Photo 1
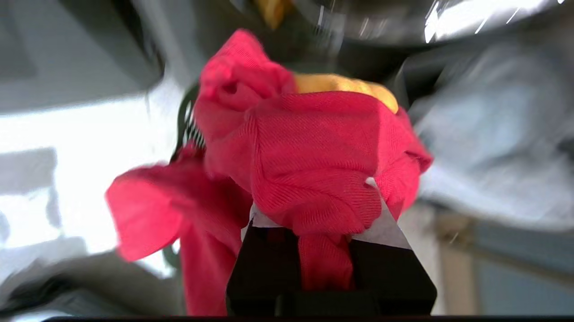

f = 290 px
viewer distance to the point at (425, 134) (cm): 49
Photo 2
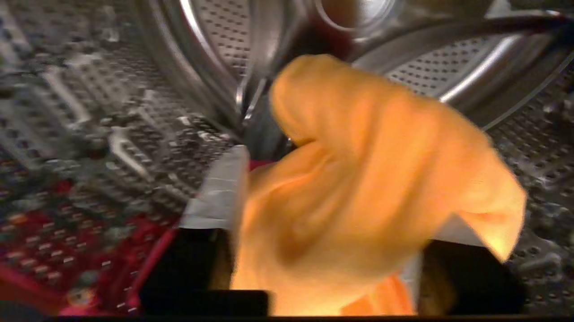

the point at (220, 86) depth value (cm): 46
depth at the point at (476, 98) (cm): 39
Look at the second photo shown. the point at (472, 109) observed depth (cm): 40
